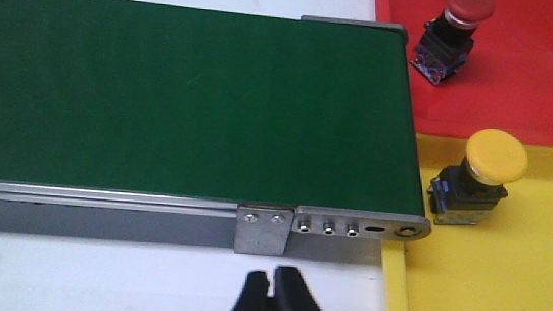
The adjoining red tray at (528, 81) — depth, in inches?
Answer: Somewhere near 17.6 in.
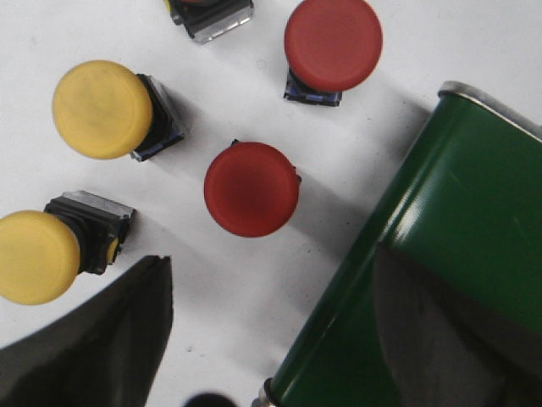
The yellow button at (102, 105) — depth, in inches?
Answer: Somewhere near 6.4 in.
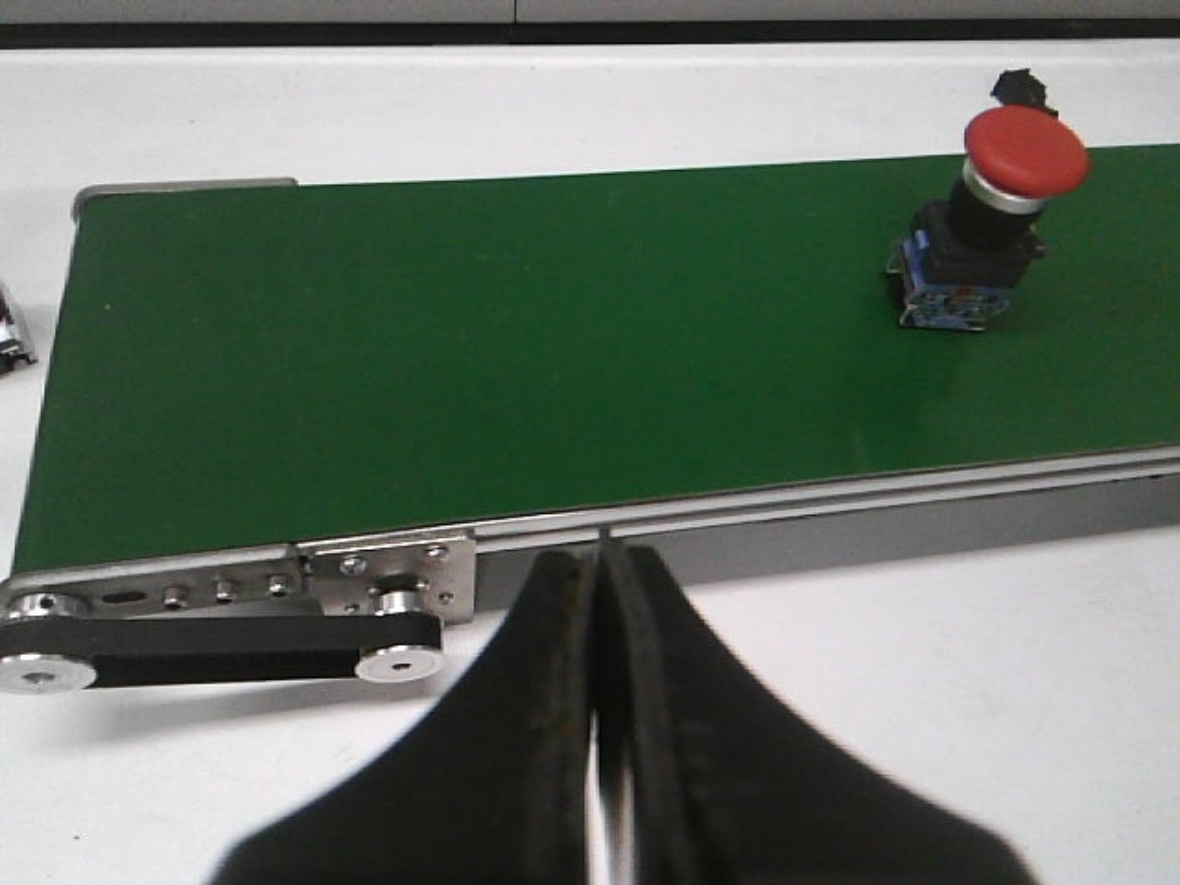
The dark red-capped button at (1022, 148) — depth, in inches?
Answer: Somewhere near 11.0 in.
